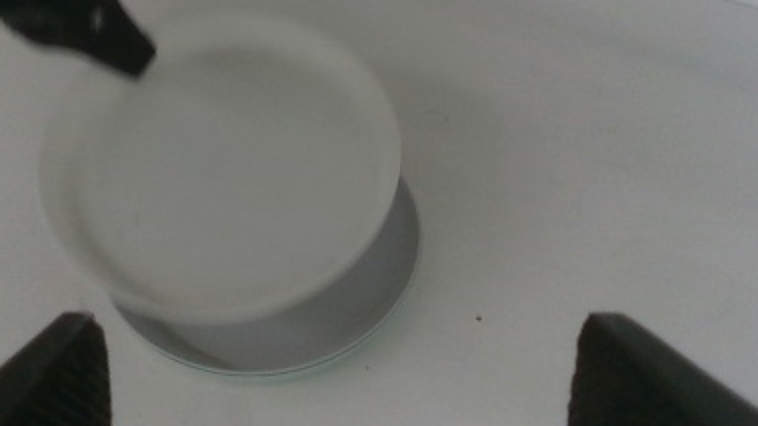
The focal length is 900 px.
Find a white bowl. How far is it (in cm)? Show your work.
Position in the image: (235, 173)
Edge pixels: (79, 263), (371, 74)
Apparent size = sqrt((371 - 79)**2 + (263 - 74)**2) = 348 px
Actual size ~ 18.9 cm
Depth = focal length * actual size / apparent size = 900 * 18.9 / 348 = 48.9 cm
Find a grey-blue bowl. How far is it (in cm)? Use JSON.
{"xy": [385, 271], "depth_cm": 51.6}
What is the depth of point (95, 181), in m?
0.492
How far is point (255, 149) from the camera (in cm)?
50.1
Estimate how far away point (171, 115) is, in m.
0.519
